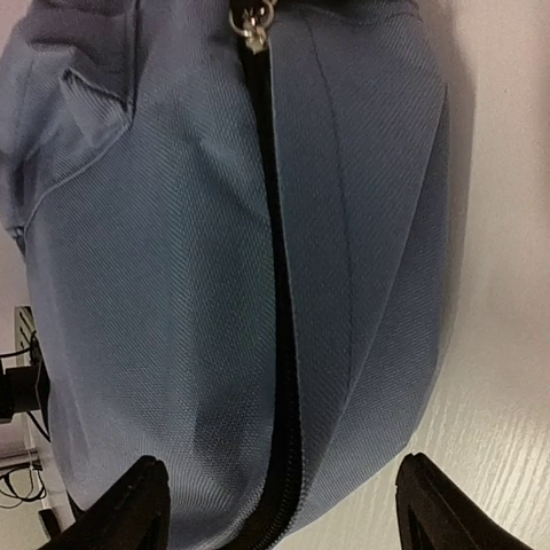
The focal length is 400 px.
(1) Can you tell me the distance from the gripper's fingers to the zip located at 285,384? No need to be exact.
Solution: roughly 24 millimeters
